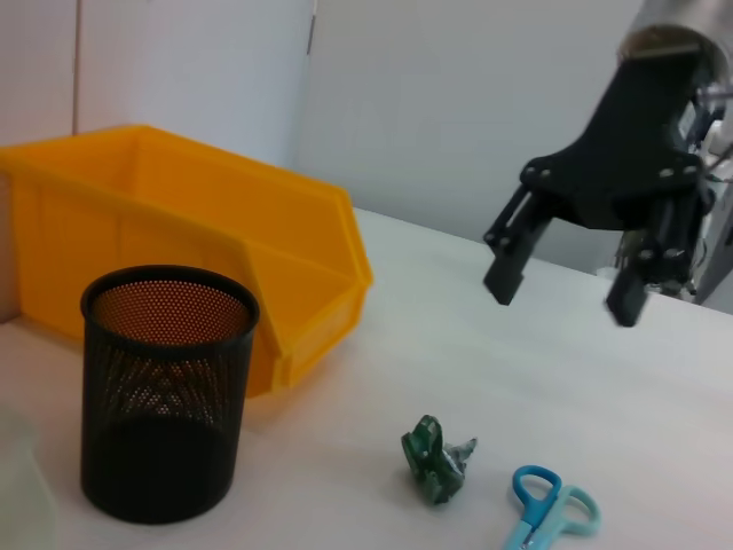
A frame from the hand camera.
Operator: From the viewpoint of this shot, is the spot at pixel <71, 53> under 40 inches away? Answer in JSON.
Robot: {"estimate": true}
Operator: Between the spot at pixel <71, 53> and the pen holder at <166, 390>, how far is it? I need it in inches. Answer in JSON.
Robot: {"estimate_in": 11}
Operator: By what amount is the spot at pixel <143, 146> deeper than the pen holder at <166, 390>? I need it in inches. Answer in JSON.
Robot: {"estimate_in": 9}
Operator: Determine whether the spot at pixel <68, 89> or the spot at pixel <707, 369> is closer to the camera. Answer in JSON.
Robot: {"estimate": "spot at pixel <68, 89>"}
Operator: Roughly how far is the spot at pixel <253, 376> from the spot at pixel <233, 439> in the actual scene? I need it in inches. Answer in JSON.
Robot: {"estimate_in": 2}
Operator: What's the range from the camera to the spot at pixel <253, 376>? I need it in inches. Answer in JSON.
Robot: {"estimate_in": 16}
Operator: Distance of the spot at pixel <233, 439> from the lens? I need it in inches. Answer in JSON.
Robot: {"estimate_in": 14}
Operator: the spot at pixel <572, 461> further than 7.8 inches from cam
Answer in JSON.
Robot: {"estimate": true}
